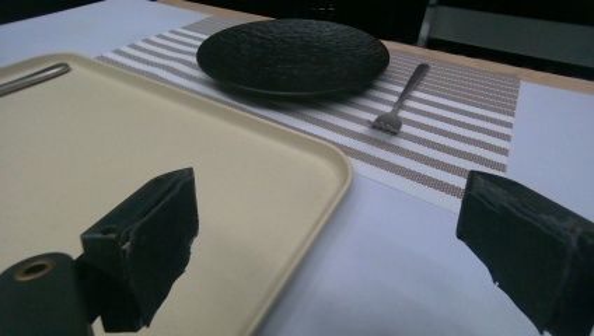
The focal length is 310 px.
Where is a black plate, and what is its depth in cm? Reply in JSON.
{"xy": [287, 56], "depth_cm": 35.7}
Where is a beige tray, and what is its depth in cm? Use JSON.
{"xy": [101, 129], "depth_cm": 25.4}
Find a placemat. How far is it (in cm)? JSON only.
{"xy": [453, 139], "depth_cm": 25.5}
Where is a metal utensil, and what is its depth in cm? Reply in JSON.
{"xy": [388, 122], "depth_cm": 26.3}
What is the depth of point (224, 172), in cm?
21.8
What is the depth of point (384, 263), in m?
0.169
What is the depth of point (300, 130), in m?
0.261
